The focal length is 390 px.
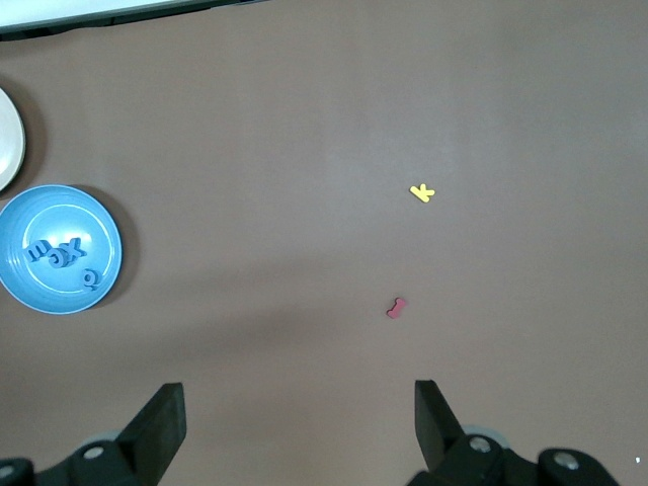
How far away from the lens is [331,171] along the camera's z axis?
1.970ft

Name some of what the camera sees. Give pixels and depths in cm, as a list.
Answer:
- blue plate (101,218): 60.0 cm

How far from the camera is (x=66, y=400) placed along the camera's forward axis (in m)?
0.63

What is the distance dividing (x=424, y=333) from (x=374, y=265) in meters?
0.14

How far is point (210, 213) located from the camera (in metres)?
0.61

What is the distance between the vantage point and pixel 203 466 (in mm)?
640

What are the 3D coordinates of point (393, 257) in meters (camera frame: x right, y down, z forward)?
(0.105, 0.020, 0.611)

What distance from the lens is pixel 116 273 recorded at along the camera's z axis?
59.5 cm

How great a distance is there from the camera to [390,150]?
0.60m

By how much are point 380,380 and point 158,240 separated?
415 millimetres

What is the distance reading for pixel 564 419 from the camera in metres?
0.63

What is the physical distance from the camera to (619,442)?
0.63 m

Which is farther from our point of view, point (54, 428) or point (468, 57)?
point (54, 428)

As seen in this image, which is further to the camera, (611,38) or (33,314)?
(33,314)

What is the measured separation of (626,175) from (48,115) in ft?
2.93

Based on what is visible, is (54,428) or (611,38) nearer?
(611,38)

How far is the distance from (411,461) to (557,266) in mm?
391

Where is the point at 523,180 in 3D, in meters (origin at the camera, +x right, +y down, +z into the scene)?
(0.304, -0.098, 0.599)
